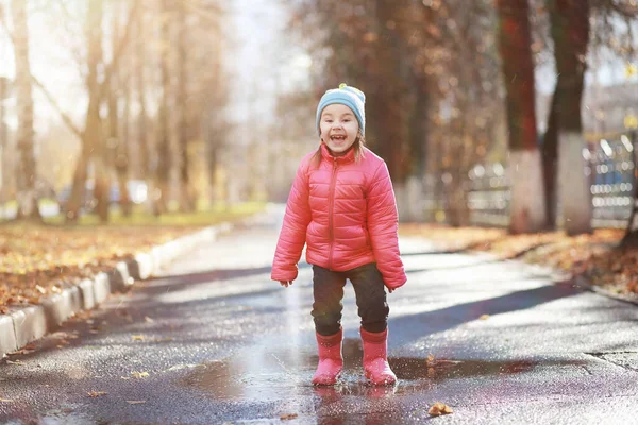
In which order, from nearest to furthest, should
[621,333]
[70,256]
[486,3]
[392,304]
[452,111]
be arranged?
1. [621,333]
2. [392,304]
3. [70,256]
4. [486,3]
5. [452,111]

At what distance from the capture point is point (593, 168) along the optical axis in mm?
21719

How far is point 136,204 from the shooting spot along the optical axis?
74.9 metres

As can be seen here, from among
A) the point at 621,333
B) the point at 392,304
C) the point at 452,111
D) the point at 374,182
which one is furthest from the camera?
the point at 452,111

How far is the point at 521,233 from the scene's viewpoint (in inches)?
762

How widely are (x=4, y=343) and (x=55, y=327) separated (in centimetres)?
151

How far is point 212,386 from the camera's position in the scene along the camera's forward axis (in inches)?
222

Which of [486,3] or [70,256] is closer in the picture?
[70,256]

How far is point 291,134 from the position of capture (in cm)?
5203

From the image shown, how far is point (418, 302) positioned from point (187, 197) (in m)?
42.7

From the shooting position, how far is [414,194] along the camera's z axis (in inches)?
1324

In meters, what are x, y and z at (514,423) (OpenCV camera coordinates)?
(0.90, 0.98, 4.49)

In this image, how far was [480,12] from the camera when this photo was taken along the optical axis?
19.9 m

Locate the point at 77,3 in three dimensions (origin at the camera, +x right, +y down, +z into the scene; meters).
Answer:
(-6.40, -5.52, 25.62)

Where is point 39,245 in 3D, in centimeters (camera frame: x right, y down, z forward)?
(-471, 56, 1634)

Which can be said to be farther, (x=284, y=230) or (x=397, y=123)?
(x=397, y=123)

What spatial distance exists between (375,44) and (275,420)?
83.5 feet

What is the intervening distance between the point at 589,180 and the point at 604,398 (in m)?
17.7

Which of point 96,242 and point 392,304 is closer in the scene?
point 392,304

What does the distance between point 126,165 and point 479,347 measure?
31.6 m

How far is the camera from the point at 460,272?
13.7 meters

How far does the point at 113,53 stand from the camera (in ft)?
90.0

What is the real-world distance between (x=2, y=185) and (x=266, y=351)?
6124 cm
